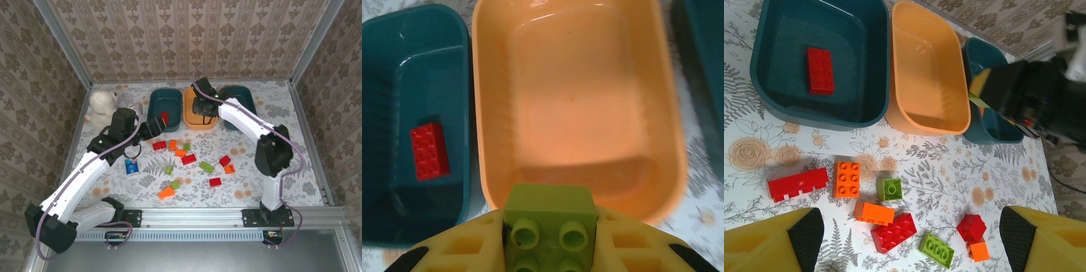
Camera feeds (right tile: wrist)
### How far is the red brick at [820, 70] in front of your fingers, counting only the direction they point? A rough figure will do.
25 centimetres.

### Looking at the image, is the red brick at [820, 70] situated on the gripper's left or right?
Left.

